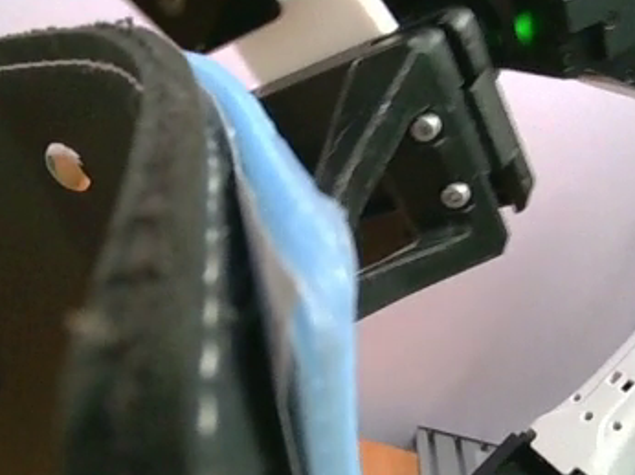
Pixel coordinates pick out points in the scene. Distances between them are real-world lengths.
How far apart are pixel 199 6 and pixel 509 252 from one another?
558 mm

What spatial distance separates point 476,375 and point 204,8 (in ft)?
2.001

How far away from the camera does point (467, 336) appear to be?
0.736 meters

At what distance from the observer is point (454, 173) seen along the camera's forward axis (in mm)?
196

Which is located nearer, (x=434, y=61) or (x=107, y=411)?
(x=107, y=411)

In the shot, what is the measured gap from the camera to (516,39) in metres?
0.301

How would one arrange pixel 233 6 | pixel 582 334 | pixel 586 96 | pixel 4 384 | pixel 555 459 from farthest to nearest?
pixel 582 334, pixel 586 96, pixel 555 459, pixel 233 6, pixel 4 384

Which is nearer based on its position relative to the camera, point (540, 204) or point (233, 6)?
point (233, 6)

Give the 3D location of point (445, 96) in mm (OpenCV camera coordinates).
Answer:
(34, -37, 190)

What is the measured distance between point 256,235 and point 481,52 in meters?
0.160

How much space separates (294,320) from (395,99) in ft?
0.435

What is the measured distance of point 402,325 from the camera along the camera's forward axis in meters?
0.736

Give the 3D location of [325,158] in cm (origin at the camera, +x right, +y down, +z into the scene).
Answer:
(0.2, -2.0, 18.3)

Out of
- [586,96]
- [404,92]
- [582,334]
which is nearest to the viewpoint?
[404,92]

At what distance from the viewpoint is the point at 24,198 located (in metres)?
0.103

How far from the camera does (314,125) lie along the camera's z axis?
217mm

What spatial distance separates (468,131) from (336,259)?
0.454 feet

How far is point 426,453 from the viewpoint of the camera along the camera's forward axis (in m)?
0.719

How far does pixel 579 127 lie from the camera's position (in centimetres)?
68.2

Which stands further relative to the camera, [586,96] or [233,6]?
[586,96]

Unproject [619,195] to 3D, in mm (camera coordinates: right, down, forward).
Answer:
(294, -41, 695)

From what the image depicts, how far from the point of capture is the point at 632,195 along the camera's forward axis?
69.4 cm

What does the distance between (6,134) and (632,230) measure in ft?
2.296
